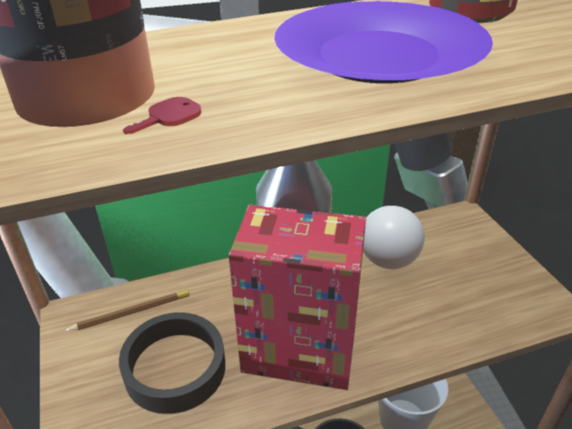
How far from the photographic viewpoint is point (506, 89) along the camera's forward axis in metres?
0.343

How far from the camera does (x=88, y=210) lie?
243.4 cm

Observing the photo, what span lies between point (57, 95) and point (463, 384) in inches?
26.99

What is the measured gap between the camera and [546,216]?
7.765ft

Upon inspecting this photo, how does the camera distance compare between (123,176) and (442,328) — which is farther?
(442,328)

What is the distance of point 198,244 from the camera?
1183mm

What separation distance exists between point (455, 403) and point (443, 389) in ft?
0.302

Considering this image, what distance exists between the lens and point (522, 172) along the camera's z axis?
103.51 inches

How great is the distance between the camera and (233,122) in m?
0.315

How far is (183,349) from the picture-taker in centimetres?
51.2

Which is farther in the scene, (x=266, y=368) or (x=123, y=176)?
(x=266, y=368)

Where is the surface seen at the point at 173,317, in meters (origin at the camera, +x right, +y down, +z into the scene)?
(-0.106, 0.096, 0.512)

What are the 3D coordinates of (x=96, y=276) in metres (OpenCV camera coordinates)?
(-0.230, 0.075, 0.657)

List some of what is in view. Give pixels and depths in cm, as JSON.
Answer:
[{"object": "box", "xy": [297, 294], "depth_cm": 41.4}, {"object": "key", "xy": [168, 114], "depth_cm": 31.8}, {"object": "pencil", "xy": [129, 310], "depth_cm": 54.2}, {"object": "plate", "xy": [383, 41], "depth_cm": 39.8}]

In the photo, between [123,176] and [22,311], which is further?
[22,311]

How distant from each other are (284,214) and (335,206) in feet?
2.509

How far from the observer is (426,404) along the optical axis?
73.4cm

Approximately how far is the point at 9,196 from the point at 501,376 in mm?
1764
